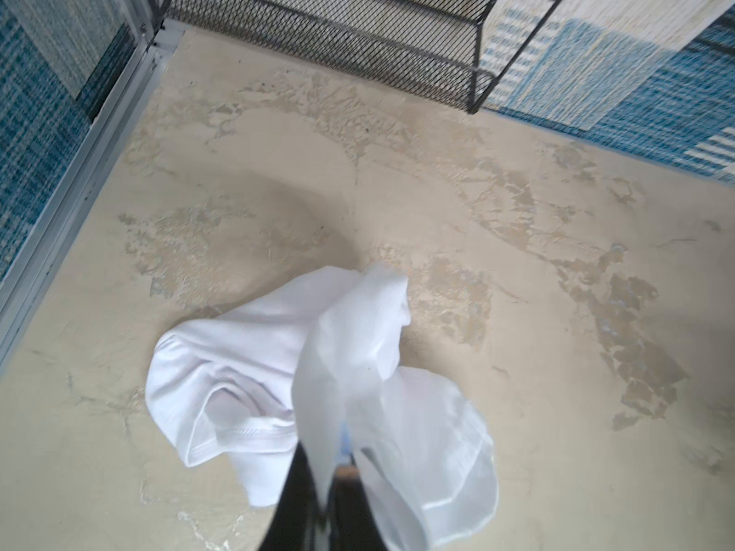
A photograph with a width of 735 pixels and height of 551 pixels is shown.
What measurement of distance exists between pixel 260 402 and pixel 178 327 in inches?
3.68

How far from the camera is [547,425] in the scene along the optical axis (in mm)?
337

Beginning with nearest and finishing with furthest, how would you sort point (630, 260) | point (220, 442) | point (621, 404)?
point (220, 442) < point (621, 404) < point (630, 260)

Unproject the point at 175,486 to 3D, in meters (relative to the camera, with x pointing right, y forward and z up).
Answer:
(-0.157, 0.236, -0.161)

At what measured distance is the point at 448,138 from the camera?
41.5 cm

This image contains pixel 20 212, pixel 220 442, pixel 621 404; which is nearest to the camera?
pixel 220 442

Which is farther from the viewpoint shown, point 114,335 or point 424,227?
point 424,227

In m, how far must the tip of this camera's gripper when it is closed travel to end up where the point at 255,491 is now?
0.162

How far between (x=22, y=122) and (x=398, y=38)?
0.405 m

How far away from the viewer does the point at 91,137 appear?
0.332m

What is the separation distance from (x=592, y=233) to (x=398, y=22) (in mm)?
332

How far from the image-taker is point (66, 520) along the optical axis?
0.210m

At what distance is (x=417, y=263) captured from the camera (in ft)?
1.154

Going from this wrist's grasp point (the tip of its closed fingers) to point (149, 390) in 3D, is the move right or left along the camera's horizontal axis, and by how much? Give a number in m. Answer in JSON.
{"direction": "left", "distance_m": 0.171}

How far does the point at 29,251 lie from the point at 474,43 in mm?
529

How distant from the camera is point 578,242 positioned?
0.416 m

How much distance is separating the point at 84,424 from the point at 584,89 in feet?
2.138

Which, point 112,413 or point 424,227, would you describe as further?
point 424,227

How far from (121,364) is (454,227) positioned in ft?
1.194

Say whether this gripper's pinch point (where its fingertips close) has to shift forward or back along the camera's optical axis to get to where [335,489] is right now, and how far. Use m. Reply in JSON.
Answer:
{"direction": "back", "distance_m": 0.026}

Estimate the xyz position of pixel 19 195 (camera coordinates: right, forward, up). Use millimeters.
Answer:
(-363, 271, 78)

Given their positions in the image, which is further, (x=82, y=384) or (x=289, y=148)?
(x=289, y=148)

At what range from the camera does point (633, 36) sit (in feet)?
1.257

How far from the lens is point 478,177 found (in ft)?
1.339

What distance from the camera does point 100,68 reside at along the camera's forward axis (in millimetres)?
335

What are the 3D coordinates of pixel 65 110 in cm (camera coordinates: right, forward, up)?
(-34.3, 30.0, 17.5)

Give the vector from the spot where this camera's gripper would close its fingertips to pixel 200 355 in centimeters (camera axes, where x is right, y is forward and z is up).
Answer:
(-12.4, 14.7, -1.4)
